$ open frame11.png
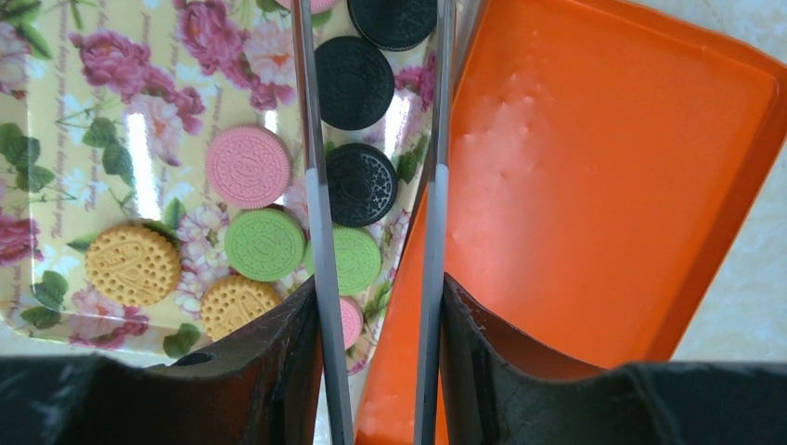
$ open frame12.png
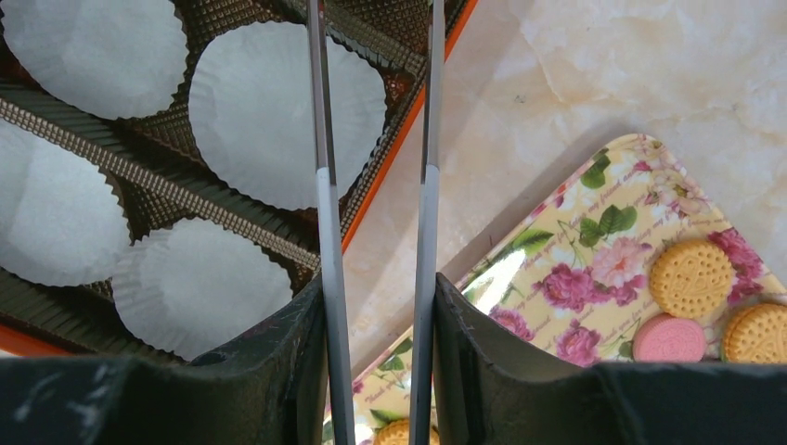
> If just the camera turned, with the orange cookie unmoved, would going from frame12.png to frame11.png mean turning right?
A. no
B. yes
B
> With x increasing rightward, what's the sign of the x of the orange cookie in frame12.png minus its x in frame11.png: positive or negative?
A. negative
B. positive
B
